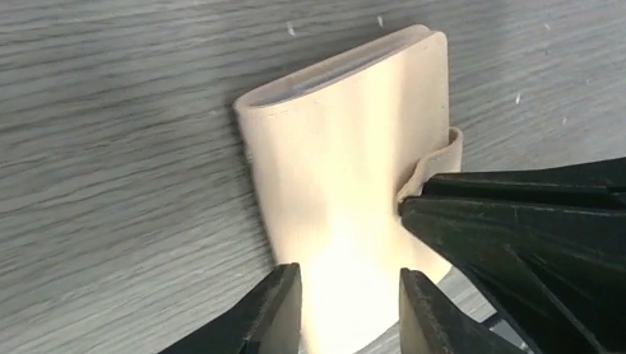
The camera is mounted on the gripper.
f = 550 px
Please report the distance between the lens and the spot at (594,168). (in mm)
157 mm

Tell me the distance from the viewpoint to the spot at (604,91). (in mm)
289 mm

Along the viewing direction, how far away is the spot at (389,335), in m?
0.246 m

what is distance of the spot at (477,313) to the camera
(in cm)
29.0 cm

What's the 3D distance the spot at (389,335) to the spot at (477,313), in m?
0.070 m

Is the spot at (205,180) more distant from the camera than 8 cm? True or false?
True

